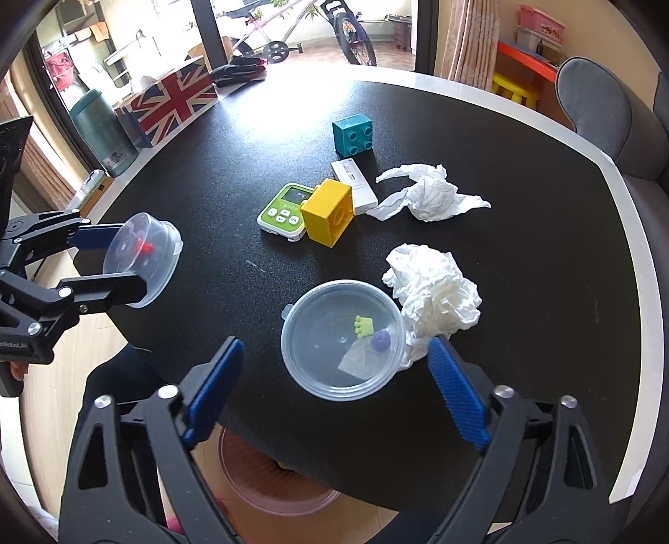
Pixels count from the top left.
### Is the crumpled tissue @ [435, 293] nearer than 77 millimetres to the camera or not? Answer yes or no.
no

### How far from the camera would you say the black table @ [543, 176] is, in mm? Digits only.
196

### How far back from the lens is the spot at [162, 185], in mm? Digits only.
241

### the depth at the spot at [190, 196], in mm? Digits only.
221

### i need the depth for the spot at [224, 127]
Use mm. Digits only.
288

